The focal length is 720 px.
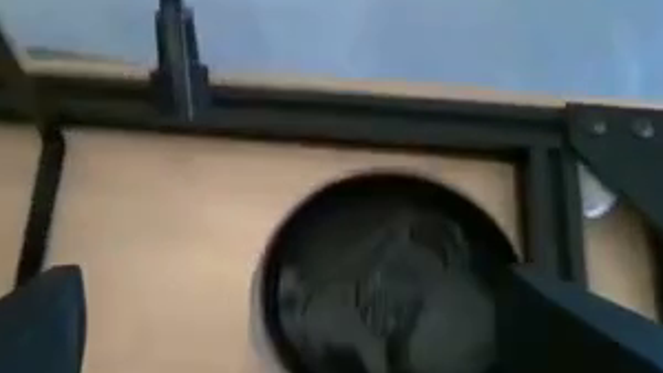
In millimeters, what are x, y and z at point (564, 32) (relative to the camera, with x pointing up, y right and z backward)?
(284, 420, -1379)

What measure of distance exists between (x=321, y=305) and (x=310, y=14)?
3.573ft

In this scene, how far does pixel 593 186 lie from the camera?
1.077 feet

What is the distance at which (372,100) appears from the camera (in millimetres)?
324

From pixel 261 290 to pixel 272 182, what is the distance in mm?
49

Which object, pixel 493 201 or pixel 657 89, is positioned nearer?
pixel 493 201

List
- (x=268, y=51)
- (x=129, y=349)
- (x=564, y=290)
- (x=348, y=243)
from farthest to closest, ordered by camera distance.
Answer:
(x=268, y=51) → (x=348, y=243) → (x=129, y=349) → (x=564, y=290)

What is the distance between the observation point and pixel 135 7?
4.214 ft

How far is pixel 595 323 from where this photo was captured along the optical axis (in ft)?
0.297

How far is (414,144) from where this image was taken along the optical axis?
0.325m

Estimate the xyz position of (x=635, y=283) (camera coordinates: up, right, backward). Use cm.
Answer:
(-4.0, 12.4, -31.9)

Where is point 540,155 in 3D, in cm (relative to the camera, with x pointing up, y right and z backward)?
(1.4, 8.9, -32.8)

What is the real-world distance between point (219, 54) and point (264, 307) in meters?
1.027

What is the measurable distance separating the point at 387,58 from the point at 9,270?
1081mm

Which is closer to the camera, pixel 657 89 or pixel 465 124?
pixel 465 124

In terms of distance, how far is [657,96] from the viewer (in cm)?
135.6

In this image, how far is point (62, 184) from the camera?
12.02 inches

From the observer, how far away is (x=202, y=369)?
0.285m

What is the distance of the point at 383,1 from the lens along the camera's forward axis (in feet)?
4.443

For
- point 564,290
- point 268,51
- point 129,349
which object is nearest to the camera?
point 564,290

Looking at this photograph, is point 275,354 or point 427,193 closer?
point 275,354

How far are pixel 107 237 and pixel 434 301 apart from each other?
14.0 cm

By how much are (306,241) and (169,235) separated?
5.9 centimetres
